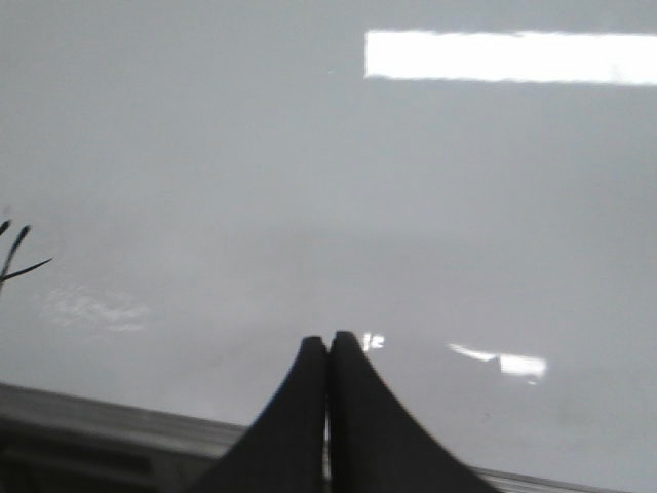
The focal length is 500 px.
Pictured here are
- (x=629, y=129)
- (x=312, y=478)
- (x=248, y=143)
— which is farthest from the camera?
(x=248, y=143)

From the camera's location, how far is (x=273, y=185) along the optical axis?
0.289 m

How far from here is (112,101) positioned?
314mm

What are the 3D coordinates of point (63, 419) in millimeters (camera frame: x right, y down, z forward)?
(-156, 106, 294)

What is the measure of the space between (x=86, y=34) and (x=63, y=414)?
23.2 cm

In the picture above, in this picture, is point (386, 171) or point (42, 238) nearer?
point (386, 171)

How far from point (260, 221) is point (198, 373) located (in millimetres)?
93

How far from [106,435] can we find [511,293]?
0.237 m

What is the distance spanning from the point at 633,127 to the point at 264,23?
0.209 meters

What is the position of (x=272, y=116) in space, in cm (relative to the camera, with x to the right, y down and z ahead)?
(-3.5, -6.9, 29.3)

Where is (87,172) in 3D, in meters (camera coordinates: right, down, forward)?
(-0.152, -0.040, 0.314)

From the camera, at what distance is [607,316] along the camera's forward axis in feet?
0.825

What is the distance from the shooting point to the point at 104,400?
296 millimetres

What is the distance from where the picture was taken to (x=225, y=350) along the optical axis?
0.286 meters

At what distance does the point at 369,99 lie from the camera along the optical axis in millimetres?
282

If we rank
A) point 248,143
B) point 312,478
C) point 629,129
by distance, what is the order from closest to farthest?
point 312,478, point 629,129, point 248,143

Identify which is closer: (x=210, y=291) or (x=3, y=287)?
(x=210, y=291)

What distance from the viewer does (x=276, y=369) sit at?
280 millimetres

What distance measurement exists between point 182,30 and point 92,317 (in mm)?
181

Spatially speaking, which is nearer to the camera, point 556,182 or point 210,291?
point 556,182

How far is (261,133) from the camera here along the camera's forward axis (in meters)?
0.293

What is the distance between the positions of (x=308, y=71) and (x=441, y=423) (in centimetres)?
20.6

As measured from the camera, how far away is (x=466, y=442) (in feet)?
0.847
